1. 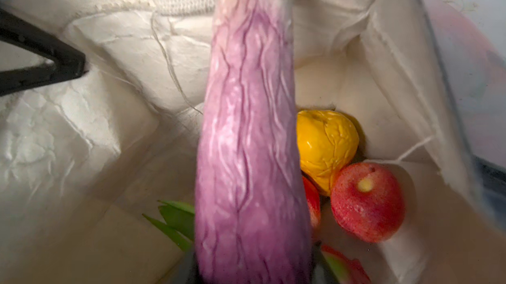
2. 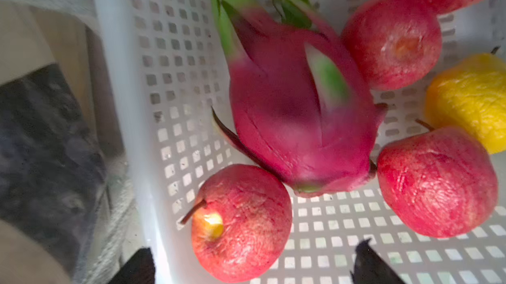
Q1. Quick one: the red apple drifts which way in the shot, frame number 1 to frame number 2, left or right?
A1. left

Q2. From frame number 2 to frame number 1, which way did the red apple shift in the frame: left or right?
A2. right

